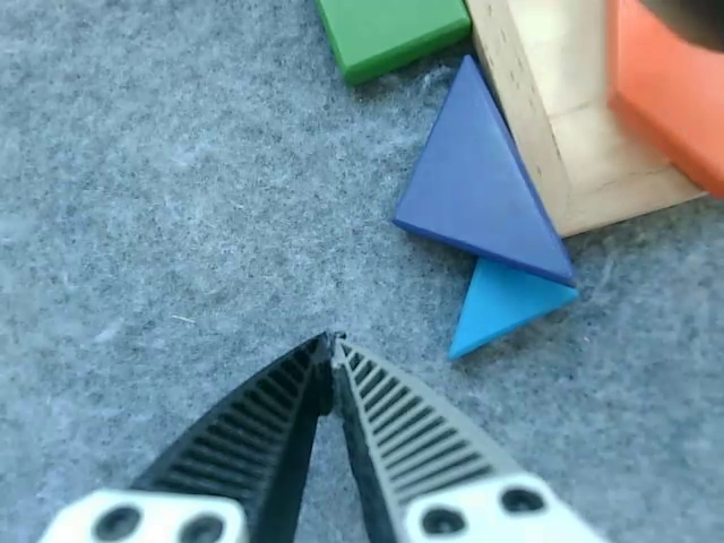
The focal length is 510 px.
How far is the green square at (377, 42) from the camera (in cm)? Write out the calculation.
Physical span ≈ 3.2 cm
Edges: (332, 42), (455, 42)
Apparent span = 455 - 332 = 123 px
Depth = focal length * physical span / apparent span = 510 * 3.2 / 123 = 13.3 cm
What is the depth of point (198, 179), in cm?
14.7
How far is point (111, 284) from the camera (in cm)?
14.8
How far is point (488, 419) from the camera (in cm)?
12.9
